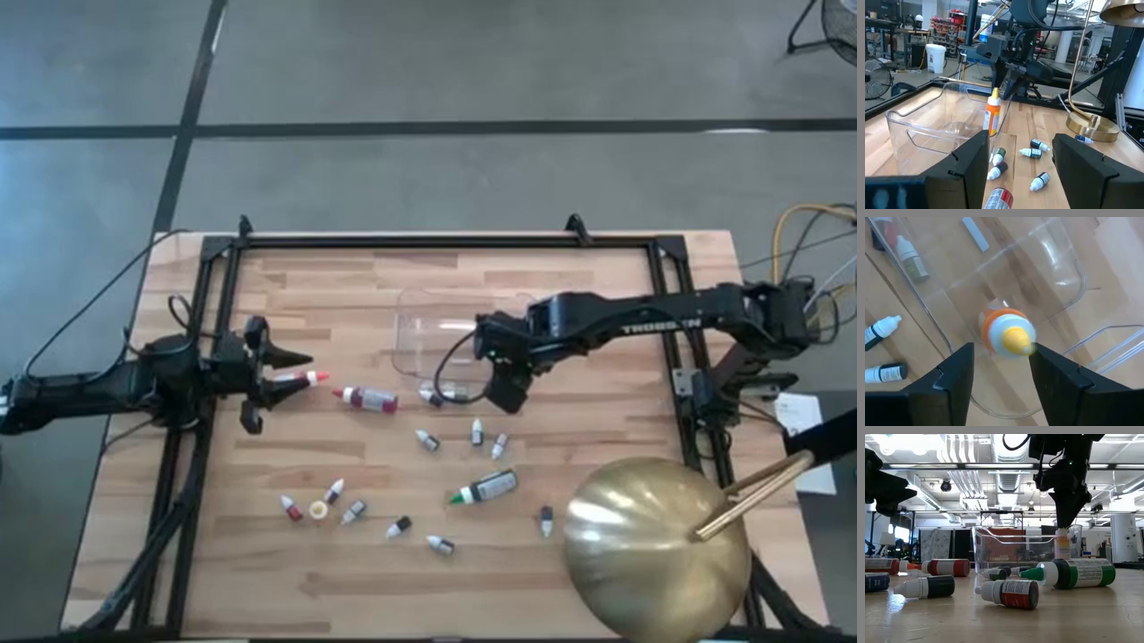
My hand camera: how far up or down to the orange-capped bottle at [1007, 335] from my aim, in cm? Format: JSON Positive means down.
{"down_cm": -1.3}

